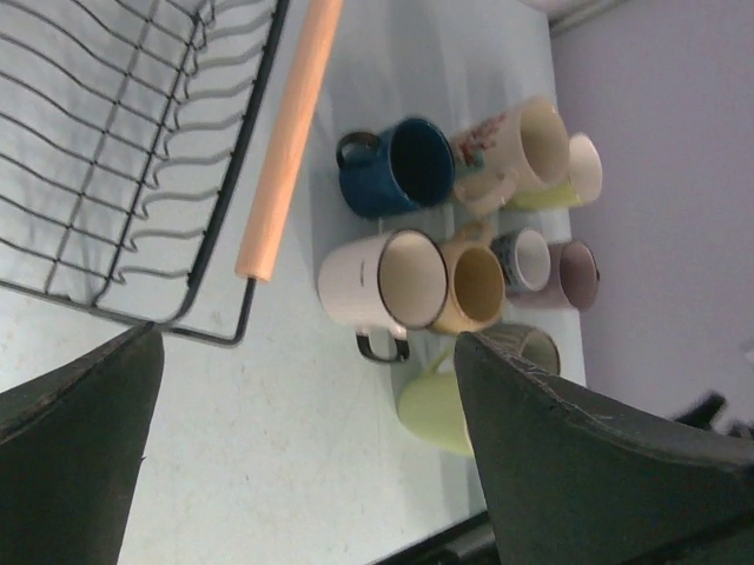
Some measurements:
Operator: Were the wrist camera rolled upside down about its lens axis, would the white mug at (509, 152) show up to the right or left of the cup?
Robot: left
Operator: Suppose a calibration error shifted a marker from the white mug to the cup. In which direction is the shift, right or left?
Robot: left
